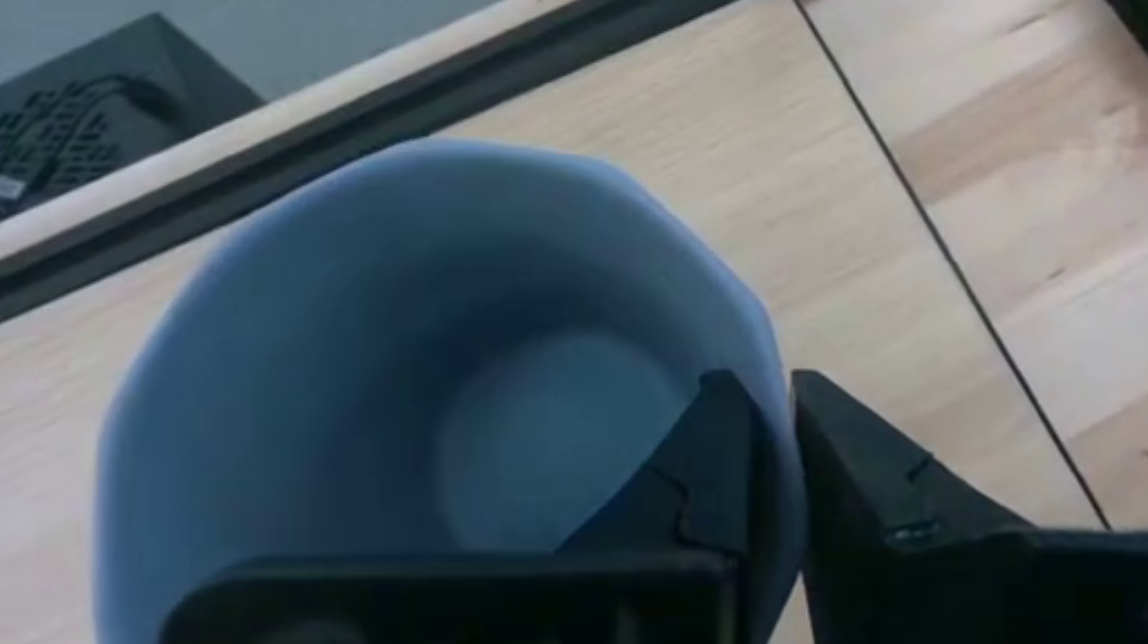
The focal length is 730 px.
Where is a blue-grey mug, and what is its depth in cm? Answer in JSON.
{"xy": [435, 347], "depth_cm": 13.4}
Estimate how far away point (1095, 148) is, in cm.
24.7
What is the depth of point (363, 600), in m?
0.036
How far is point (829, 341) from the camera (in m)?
0.189
